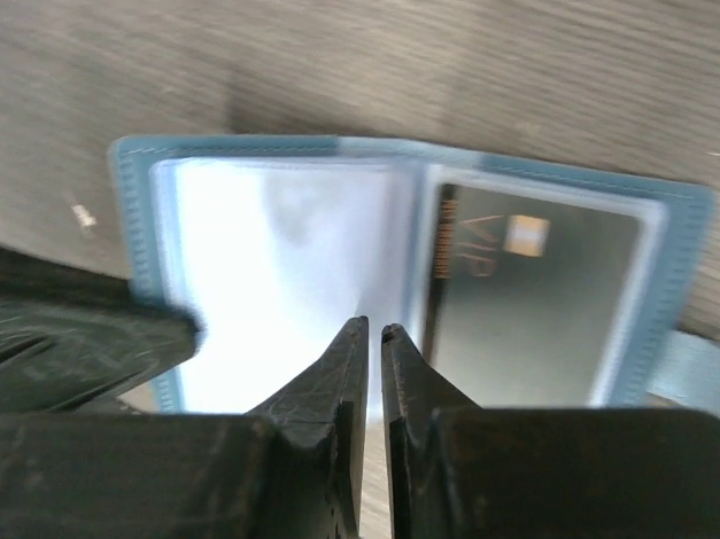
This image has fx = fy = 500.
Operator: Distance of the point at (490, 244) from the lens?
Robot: about 0.139 m
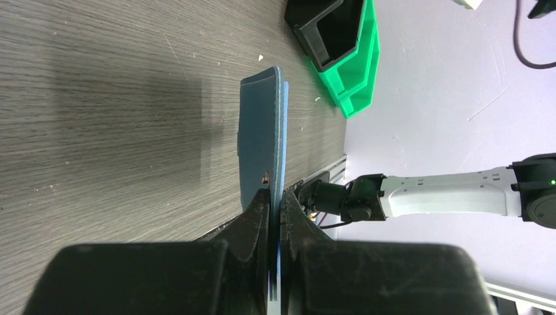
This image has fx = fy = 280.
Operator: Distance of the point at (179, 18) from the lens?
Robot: about 0.224 m
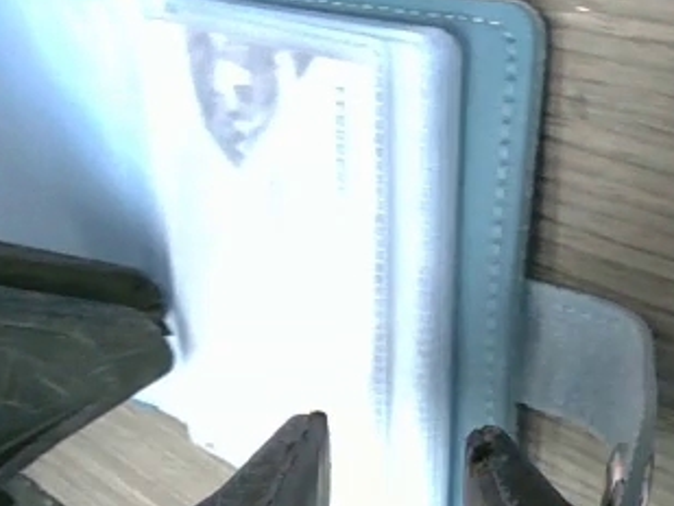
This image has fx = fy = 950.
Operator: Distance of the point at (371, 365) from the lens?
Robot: about 0.160 m
